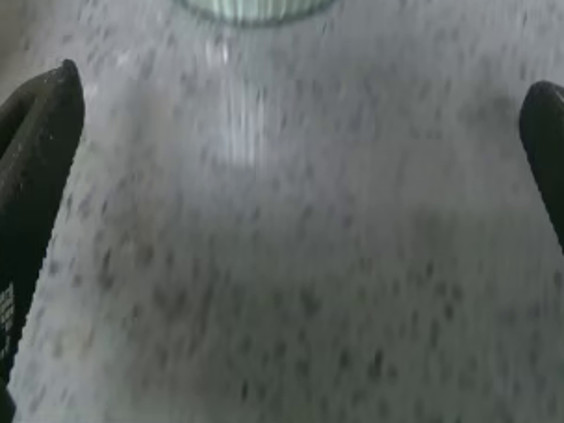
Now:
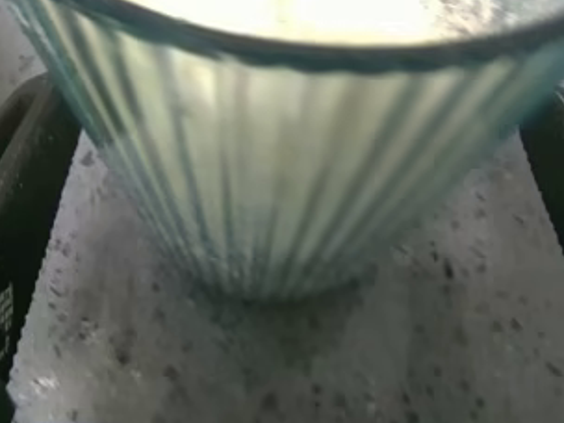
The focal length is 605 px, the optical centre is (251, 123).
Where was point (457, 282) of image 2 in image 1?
out of view
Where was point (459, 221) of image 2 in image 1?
out of view
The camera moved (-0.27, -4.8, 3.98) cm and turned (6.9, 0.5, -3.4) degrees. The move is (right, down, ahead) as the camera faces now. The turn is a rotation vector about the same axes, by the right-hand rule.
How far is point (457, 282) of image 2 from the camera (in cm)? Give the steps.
Match in image 1: out of view, so can't triangulate
Estimated depth ≈ 13.5 cm
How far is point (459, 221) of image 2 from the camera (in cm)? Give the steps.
Match in image 1: out of view, so can't triangulate
Estimated depth ≈ 14.3 cm
